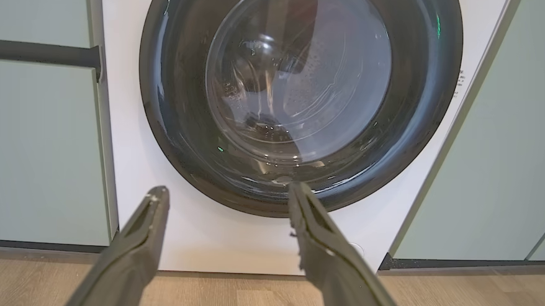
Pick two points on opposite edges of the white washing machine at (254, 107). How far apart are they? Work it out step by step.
Real size ≈ 59.4 cm
Opposite edges: (109, 107), (459, 107)
Size in the image = 459 - 109 = 350 px
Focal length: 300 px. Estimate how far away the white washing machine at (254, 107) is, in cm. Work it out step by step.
Depth = focal length * real size / size in the image = 300 * 59.4 / 350 = 50.9 cm
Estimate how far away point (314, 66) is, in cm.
49.1
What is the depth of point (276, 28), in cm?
45.6
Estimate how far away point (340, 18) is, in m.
0.454
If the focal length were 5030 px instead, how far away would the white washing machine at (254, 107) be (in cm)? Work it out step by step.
Depth = focal length * real size / size in the image = 5030 * 59.4 / 350 = 853.7 cm
